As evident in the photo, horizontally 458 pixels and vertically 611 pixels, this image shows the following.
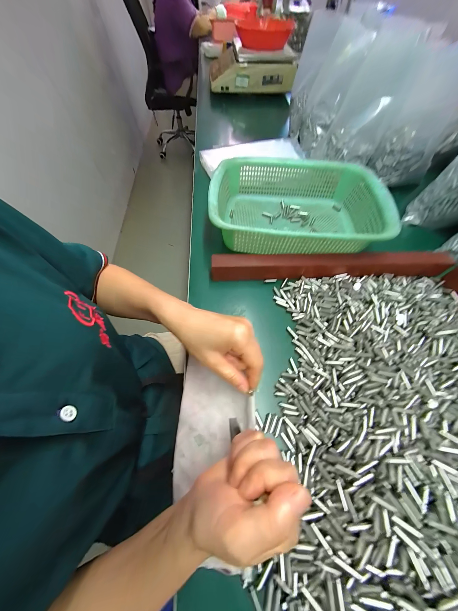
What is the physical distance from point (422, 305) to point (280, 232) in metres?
0.231

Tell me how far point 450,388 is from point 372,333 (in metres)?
0.102

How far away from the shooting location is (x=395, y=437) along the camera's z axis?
0.196 meters

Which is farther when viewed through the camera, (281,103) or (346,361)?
(281,103)

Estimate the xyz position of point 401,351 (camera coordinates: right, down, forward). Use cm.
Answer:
(21.8, 5.9, 24.6)

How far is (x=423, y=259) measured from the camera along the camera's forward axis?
12.54 inches

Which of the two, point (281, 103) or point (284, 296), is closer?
point (284, 296)

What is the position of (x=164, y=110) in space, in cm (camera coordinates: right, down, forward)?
(-61.3, -186.4, 186.9)

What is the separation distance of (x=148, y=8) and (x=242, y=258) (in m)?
2.324

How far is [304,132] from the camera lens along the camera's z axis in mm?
549

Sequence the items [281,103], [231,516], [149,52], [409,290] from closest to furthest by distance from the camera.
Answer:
[231,516]
[409,290]
[281,103]
[149,52]

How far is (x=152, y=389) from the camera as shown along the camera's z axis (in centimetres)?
33.1

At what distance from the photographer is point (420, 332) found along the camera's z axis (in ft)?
0.893

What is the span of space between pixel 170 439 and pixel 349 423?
0.268 metres

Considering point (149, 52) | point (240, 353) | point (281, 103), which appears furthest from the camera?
point (149, 52)

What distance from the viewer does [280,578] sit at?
0.558ft

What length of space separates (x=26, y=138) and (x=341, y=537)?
6.444 ft

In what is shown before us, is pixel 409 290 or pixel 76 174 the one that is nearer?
pixel 409 290

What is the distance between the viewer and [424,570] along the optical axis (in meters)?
0.152

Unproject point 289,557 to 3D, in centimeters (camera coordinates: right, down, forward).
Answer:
(5.3, 22.4, 17.3)

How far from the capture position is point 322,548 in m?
0.170

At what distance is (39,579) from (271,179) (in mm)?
575

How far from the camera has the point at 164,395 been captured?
0.342 meters
